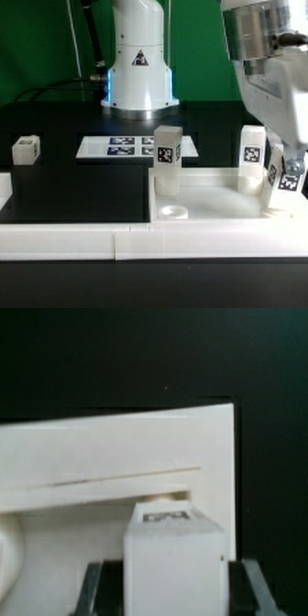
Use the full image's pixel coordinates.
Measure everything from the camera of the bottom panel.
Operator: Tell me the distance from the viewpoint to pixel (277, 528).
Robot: About 16.7 cm
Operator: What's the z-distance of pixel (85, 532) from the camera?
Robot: About 16.1 cm
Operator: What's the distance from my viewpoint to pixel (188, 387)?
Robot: About 15.8 cm
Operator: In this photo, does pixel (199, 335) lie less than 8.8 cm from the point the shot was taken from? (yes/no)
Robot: No
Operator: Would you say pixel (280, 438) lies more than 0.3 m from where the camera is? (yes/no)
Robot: No
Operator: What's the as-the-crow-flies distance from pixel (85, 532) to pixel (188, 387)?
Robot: About 9.7 cm
